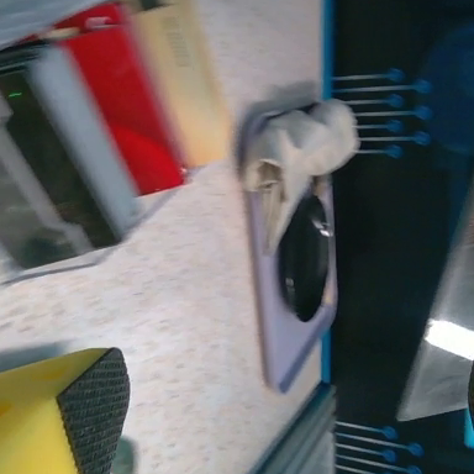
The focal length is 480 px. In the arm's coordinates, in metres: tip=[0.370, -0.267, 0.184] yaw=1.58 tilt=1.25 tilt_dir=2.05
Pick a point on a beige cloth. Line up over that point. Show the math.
Beige cloth: pixel (300, 146)
Spot straight below the gripper: left of the picture
Offset right in the picture ≈ 0.358 m
Offset up in the picture ≈ 0.073 m
Picture right, in the arm's axes = (cos(yaw), sin(yaw)) = (cos(1.58), sin(1.58)) = (-0.009, 1.000)
Picture up, in the arm's axes = (-sin(yaw), cos(yaw)) = (-1.000, -0.009)
Move = offset right * picture right + offset up * picture up = 0.358 * (-0.009, 1.000) + 0.073 * (-1.000, -0.009) = (-0.076, 0.357) m
Goal = tip + move = (0.370, -0.267) + (-0.076, 0.357) = (0.294, 0.090) m
Distance to move = sqrt((-0.076)^2 + 0.357^2) = 0.365 m
Lined up before the move (within 0.02 m)? 0.365 >= 0.02, so no
